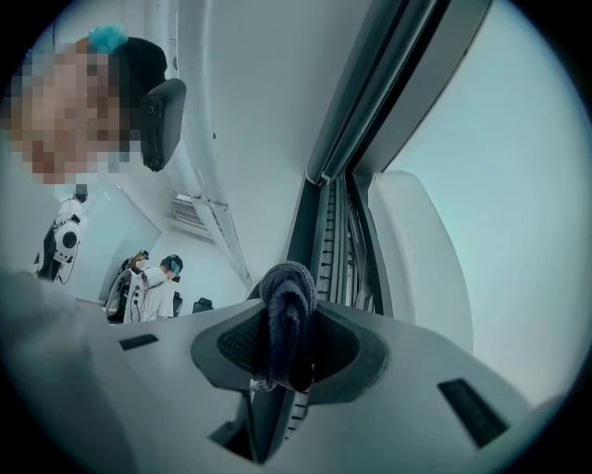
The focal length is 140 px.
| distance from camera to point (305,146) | 29 cm |
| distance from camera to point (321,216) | 18 cm |
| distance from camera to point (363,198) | 19 cm |
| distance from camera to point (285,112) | 23 cm |
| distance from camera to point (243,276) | 309 cm |
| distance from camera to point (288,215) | 52 cm |
